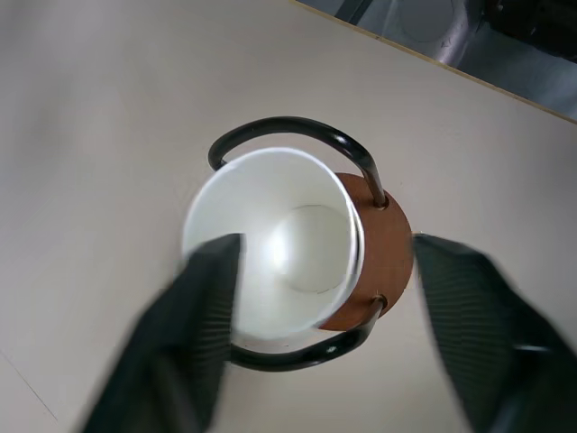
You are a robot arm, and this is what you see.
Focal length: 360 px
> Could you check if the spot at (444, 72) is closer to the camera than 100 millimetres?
Nope.
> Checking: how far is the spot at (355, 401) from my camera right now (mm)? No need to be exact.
219
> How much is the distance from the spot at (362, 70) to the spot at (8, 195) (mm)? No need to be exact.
339
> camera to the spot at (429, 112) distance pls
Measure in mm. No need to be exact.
233
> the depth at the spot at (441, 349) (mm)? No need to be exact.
87
